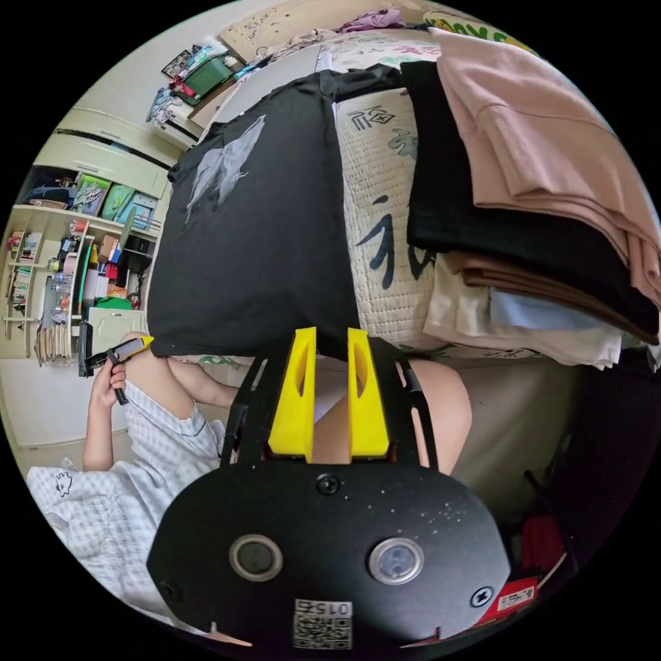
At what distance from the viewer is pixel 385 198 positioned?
0.576 ft

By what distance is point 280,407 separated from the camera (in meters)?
0.071

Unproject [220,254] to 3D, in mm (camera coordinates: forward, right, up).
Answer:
(248, -160, 118)

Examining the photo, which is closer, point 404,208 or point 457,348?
point 404,208

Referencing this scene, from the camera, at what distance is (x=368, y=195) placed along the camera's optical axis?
18.6cm

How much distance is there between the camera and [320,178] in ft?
0.631

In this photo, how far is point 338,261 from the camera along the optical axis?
191 mm

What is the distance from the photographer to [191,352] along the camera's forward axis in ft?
1.170

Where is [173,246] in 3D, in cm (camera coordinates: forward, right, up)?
(32.4, -34.5, 19.6)

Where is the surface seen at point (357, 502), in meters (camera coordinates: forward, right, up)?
(0.039, 0.008, -0.044)

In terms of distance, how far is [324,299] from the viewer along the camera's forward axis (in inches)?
7.91

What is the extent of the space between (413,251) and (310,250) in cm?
10.5

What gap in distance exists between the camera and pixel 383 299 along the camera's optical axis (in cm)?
19.0

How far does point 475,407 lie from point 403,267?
634 millimetres

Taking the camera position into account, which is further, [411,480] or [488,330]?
[488,330]

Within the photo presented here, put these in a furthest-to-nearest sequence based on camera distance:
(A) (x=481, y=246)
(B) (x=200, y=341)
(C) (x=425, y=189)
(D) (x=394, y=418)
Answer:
1. (B) (x=200, y=341)
2. (C) (x=425, y=189)
3. (A) (x=481, y=246)
4. (D) (x=394, y=418)

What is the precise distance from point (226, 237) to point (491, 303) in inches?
13.07

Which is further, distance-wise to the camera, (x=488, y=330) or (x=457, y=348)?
(x=457, y=348)

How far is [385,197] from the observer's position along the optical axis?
6.93 inches

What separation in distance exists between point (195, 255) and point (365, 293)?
0.301m

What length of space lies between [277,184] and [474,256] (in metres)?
0.253

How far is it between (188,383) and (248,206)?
50.4cm

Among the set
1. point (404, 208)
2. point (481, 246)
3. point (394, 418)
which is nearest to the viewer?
point (394, 418)
